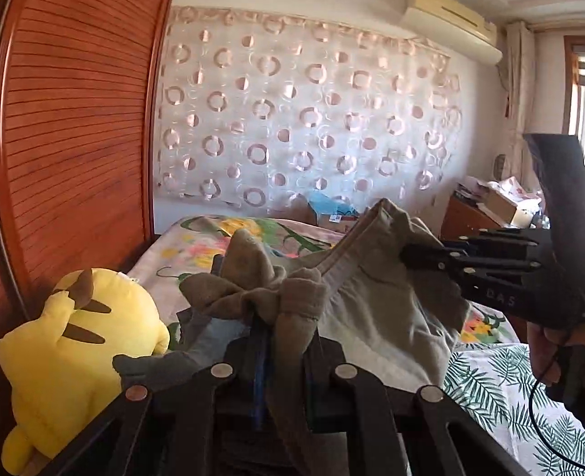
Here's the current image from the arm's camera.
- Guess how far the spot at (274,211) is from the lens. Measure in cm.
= 200.1
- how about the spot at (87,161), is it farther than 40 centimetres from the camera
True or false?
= true
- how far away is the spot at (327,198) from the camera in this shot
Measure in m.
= 1.965
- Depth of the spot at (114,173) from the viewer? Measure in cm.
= 71.9
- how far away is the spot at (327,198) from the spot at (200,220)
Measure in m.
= 1.033
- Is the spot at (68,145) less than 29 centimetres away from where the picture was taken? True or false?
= false
